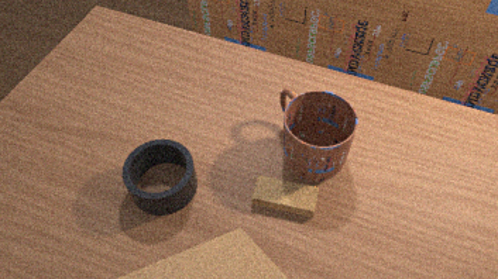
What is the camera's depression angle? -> 54 degrees
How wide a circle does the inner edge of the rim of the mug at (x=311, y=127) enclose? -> 3.7 in
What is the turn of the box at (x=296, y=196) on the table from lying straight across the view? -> 15 degrees
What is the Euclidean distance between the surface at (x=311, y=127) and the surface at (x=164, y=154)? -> 8.8 in
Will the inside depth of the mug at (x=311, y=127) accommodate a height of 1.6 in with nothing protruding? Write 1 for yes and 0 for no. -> 1
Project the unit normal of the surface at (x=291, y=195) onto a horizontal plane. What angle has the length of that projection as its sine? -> 0 degrees
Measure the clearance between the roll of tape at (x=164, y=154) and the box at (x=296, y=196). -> 3.2 in
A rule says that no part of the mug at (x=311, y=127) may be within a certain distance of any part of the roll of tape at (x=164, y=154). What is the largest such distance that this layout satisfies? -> 5.0 in
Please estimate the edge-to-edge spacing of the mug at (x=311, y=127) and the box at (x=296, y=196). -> 0.7 in
